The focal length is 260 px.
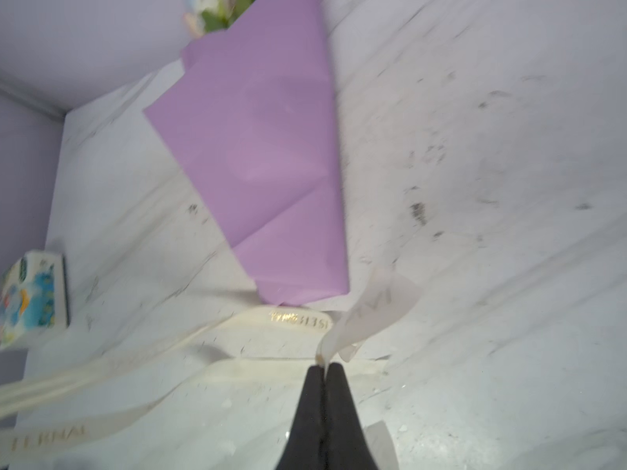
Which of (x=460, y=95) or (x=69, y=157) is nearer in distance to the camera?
(x=460, y=95)

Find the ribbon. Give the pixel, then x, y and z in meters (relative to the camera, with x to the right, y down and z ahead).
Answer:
[297, 319], at (-0.020, 0.102, 0.344)

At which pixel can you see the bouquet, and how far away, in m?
(261,163), 0.346 m

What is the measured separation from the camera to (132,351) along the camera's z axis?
43.9 cm

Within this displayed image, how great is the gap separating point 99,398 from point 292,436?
1.802 ft

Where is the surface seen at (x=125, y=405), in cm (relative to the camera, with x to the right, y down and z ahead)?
(-29.0, 24.5, 42.4)

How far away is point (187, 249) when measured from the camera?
43.5cm

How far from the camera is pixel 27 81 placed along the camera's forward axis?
594 millimetres

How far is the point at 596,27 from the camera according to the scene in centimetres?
27.6

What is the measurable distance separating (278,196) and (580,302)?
0.326 meters

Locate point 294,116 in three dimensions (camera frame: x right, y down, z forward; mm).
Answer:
(-25, -149, 350)

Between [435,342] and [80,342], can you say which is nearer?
[435,342]

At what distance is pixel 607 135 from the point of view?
256mm

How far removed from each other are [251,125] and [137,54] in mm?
388

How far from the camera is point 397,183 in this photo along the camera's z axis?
1.074 feet

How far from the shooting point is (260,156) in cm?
34.8

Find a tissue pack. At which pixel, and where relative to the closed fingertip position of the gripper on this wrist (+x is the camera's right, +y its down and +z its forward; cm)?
(33, 300), offset (-48.4, 5.8, 37.7)

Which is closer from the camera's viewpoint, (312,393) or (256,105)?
(312,393)

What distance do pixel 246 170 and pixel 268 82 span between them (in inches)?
4.82

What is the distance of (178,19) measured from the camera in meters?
0.482
